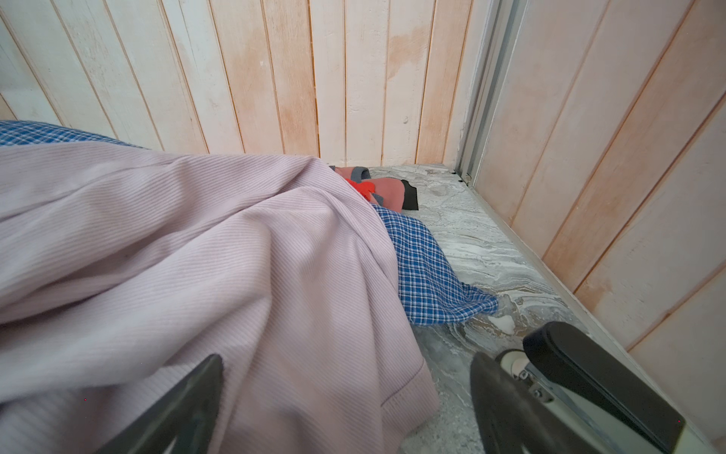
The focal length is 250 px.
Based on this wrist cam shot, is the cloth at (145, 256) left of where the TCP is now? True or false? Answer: true
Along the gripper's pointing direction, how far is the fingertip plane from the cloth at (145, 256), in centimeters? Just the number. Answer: 3.7
